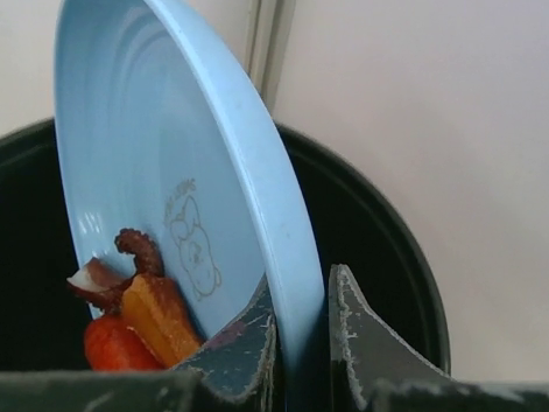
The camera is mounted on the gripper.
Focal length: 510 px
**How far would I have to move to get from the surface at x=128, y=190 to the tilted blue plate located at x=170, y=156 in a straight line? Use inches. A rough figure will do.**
2 in

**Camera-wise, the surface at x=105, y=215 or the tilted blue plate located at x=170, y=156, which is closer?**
the tilted blue plate located at x=170, y=156

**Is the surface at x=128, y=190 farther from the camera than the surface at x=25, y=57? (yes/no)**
no

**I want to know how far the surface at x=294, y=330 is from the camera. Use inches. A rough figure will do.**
4 in

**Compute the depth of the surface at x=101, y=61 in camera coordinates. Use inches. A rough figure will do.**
8 in

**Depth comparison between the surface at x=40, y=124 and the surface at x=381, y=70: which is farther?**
the surface at x=381, y=70

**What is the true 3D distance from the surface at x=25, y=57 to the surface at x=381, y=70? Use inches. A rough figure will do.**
12 in

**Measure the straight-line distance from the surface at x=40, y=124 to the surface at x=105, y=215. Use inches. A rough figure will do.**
2 in

